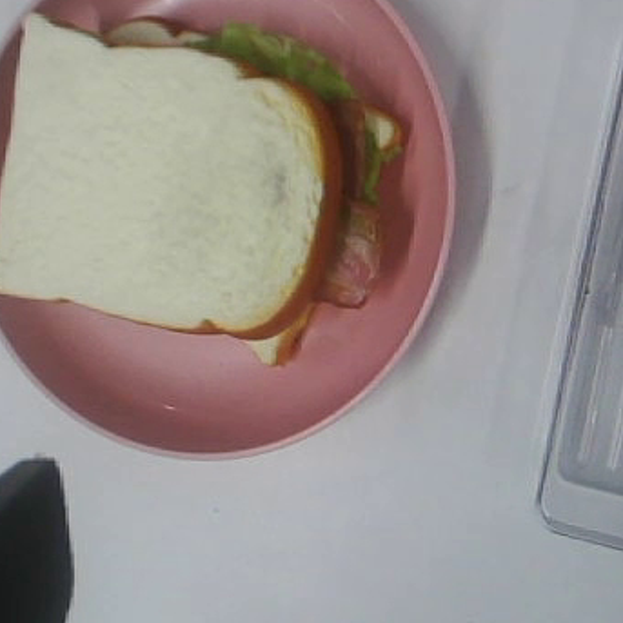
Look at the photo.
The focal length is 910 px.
What's the along-axis gap between the gripper tips and the sandwich at (153, 178)?
[A] 9.3 inches [B] 6.5 inches
[A]
Checking alignment with the sandwich at (153, 178): does the arm go left or right?
[A] left [B] right
[A]
